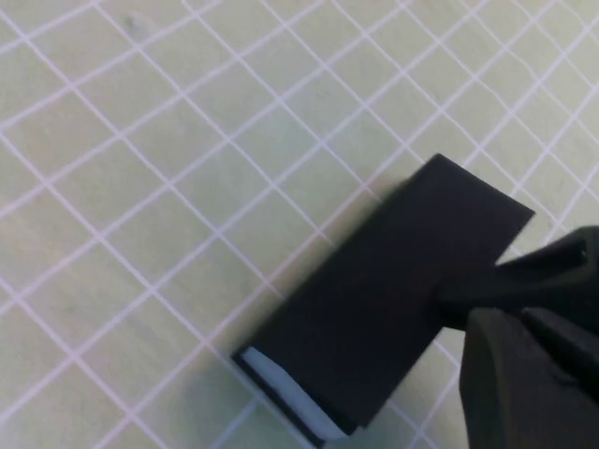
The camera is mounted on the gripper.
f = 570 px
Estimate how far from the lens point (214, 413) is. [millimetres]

Around 281 millimetres

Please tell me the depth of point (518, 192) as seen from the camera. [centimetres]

Around 40.2 centimetres

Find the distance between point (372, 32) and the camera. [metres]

Around 0.408 metres

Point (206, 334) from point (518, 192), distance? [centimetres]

Around 24.5 centimetres

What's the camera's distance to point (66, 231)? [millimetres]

Around 289 millimetres

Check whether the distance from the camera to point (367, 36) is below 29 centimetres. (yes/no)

No

